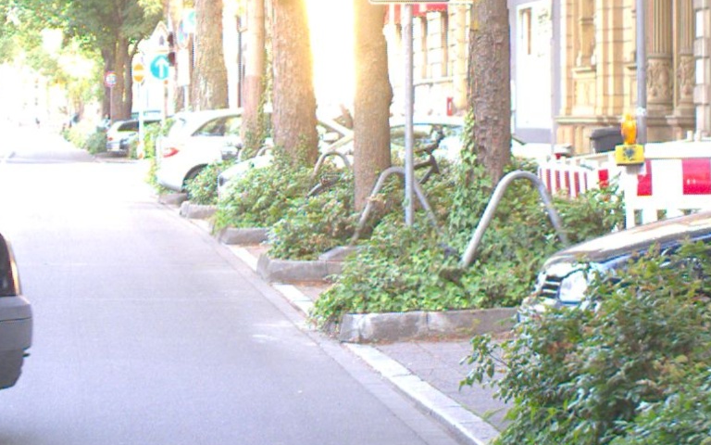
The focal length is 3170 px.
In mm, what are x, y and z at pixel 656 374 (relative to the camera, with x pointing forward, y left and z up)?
(11852, -1114, -558)

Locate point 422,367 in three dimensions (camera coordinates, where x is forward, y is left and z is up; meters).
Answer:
(19.66, -0.42, -0.89)

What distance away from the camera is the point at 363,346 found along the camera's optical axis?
21.4 m

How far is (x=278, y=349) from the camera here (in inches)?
824

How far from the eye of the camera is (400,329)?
68.4 feet

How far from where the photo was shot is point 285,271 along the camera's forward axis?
29.7 m

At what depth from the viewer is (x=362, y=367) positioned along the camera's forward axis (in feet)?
64.0

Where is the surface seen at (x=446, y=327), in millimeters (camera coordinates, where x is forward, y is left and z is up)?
(20810, -595, -681)

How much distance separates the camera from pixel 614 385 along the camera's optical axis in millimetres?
11915

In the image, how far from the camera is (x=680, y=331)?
12.0 metres

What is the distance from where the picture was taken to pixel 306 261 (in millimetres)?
28686

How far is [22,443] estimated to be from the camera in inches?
594
